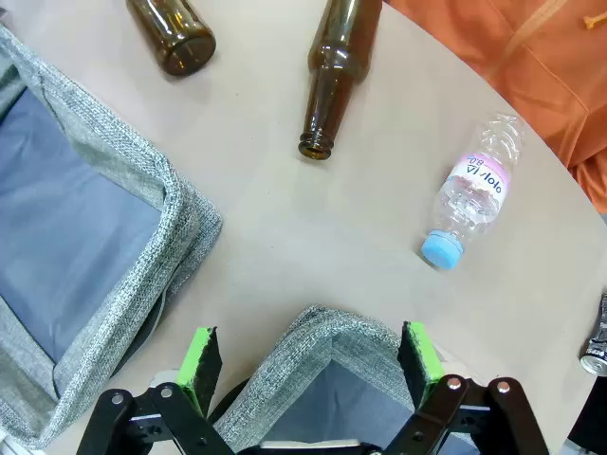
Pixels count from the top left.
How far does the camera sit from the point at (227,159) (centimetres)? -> Around 27.3 cm.
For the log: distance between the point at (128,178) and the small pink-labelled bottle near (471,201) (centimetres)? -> Around 27.5 cm.
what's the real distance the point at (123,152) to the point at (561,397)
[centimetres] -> Around 48.3 cm.
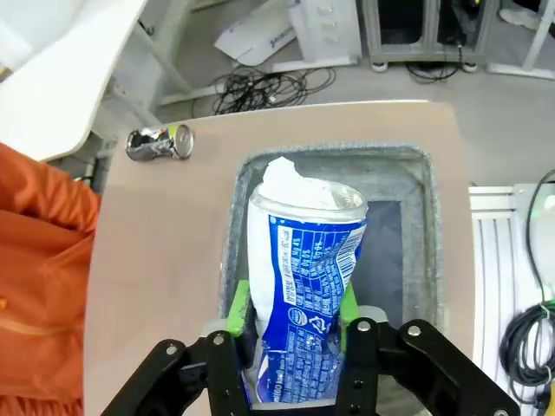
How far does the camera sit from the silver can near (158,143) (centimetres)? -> Around 46.5 cm.
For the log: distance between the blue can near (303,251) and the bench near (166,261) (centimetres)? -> Around 38.1 cm.
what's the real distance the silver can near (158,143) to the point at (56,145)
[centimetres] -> Around 40.9 cm.
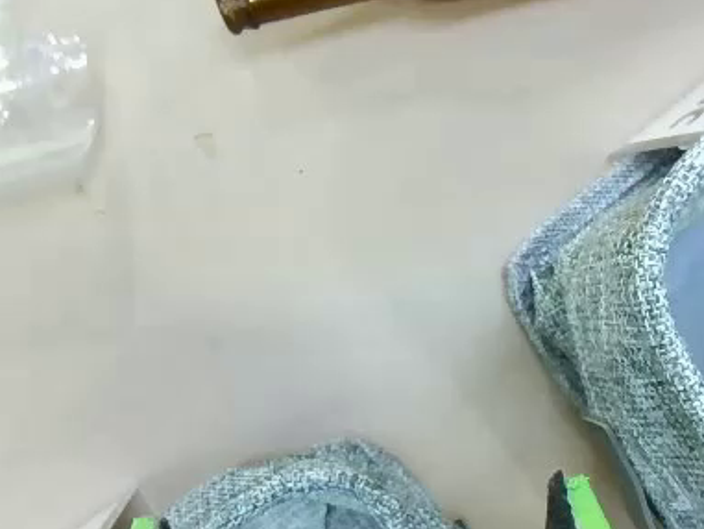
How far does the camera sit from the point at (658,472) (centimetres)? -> Around 16.0 cm.
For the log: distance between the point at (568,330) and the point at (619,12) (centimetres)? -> Around 15.6 cm.
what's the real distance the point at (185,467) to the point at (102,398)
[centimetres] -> Around 4.6 cm.
